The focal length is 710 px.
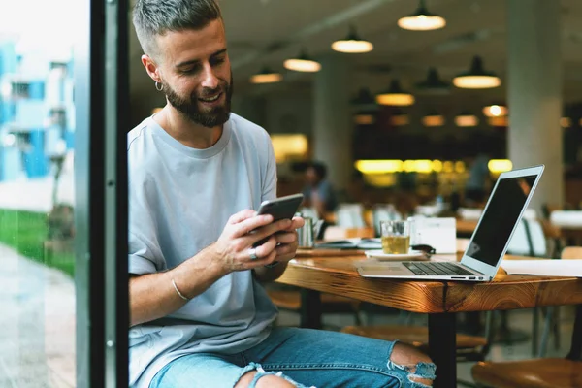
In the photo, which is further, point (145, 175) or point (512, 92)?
point (512, 92)

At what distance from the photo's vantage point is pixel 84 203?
1.04 m

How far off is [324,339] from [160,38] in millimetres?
796

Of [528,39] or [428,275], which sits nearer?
[428,275]

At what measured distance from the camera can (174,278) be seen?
4.69 feet

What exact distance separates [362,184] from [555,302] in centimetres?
1391

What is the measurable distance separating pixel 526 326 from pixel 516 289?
410 centimetres

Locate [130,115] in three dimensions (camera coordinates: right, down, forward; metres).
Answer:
(-0.24, -0.12, 1.06)

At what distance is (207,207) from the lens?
63.2 inches

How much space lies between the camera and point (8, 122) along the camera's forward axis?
4.67 ft

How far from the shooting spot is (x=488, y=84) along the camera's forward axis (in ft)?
27.5

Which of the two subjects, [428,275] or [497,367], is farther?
[497,367]

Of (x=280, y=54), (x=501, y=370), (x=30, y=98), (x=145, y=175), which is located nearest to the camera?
(x=30, y=98)

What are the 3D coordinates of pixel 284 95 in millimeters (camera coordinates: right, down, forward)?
(-178, -2774, 19875)

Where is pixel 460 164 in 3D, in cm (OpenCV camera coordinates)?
(492, -86, 2048)

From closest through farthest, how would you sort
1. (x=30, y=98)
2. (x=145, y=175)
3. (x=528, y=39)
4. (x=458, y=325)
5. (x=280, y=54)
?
(x=30, y=98)
(x=145, y=175)
(x=458, y=325)
(x=528, y=39)
(x=280, y=54)

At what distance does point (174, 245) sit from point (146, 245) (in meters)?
0.10

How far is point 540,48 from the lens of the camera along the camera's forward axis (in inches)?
317

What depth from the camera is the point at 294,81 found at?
16.9 metres

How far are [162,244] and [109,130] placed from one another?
59 cm

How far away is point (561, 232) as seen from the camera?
578 cm

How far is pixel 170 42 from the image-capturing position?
60.9 inches

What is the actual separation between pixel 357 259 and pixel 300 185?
13515 millimetres
